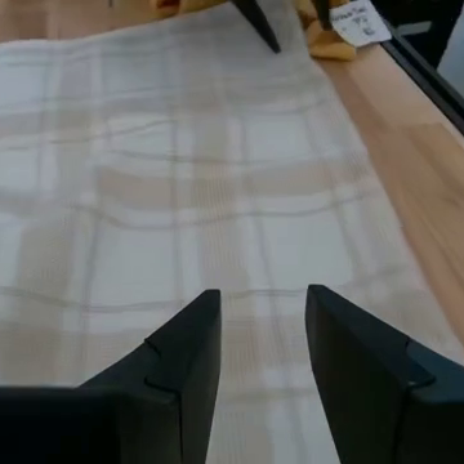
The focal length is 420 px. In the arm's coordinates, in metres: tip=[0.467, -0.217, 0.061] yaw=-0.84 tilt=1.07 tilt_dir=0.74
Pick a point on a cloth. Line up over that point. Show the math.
Cloth: at (111, 193)
Going straight down, the gripper lands at: (258, 393)
Error right in the picture ≈ -0.072 m
Error up in the picture ≈ 0.102 m
Picture right, in the arm's axes = (cos(yaw), sin(yaw)) = (cos(-0.84), sin(-0.84)) = (0.667, -0.745)
Picture up, in the arm's axes = (-sin(yaw), cos(yaw)) = (0.745, 0.667)
Move = error right * picture right + error up * picture up = -0.072 * (0.667, -0.745) + 0.102 * (0.745, 0.667) = (0.028, 0.122) m
Target = tip + move = (0.467, -0.217) + (0.028, 0.122) = (0.495, -0.095) m
Length of the move = sqrt(0.028^2 + 0.122^2) = 0.125 m
Lined up already (within 0.02 m)? 0.125 >= 0.02, so no
